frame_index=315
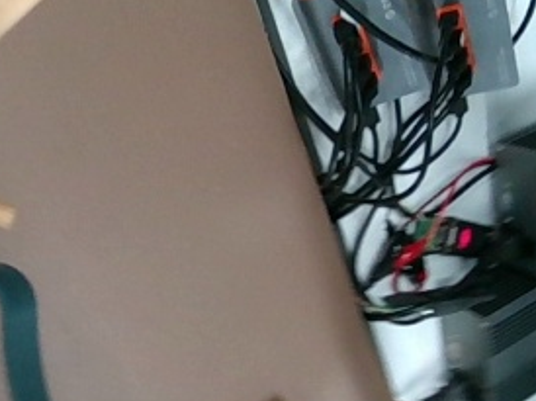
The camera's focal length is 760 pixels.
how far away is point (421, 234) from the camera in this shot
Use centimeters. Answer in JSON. {"answer_cm": 65}
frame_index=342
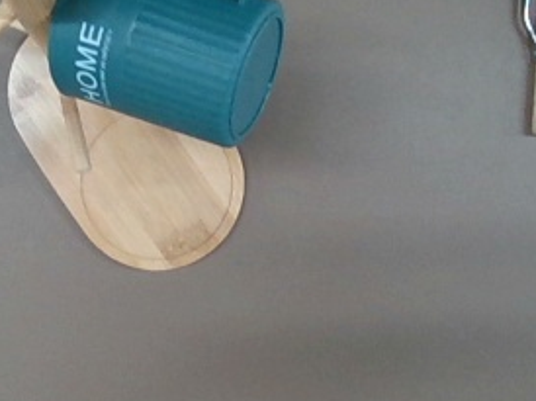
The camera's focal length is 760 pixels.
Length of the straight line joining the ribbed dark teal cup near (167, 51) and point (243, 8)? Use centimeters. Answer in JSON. {"answer_cm": 4}
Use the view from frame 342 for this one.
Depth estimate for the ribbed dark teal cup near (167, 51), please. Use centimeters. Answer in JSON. {"answer_cm": 35}
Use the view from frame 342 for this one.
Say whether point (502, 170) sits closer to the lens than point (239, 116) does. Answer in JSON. {"answer": false}
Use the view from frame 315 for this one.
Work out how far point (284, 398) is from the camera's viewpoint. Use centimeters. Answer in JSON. {"answer_cm": 62}
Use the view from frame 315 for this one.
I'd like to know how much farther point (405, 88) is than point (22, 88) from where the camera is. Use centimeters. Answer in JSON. {"answer_cm": 11}
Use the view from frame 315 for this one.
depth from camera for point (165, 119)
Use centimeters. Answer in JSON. {"answer_cm": 50}
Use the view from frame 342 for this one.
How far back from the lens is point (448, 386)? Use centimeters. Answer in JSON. {"answer_cm": 66}
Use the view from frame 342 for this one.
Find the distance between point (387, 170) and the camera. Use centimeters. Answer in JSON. {"answer_cm": 64}
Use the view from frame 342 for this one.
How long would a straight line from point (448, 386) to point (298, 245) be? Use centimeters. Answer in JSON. {"answer_cm": 18}
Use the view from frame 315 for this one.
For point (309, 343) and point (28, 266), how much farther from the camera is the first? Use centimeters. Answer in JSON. {"answer_cm": 15}
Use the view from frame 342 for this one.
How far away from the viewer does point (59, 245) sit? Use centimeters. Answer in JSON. {"answer_cm": 59}
